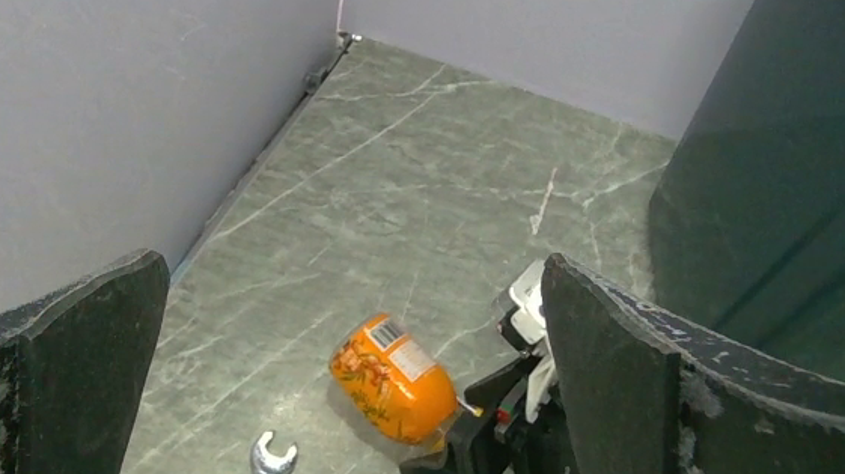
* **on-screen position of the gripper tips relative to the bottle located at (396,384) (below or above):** above
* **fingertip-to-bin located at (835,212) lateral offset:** 25.7 cm right
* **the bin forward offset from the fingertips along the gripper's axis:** 13.5 cm
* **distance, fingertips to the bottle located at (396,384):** 33.7 cm
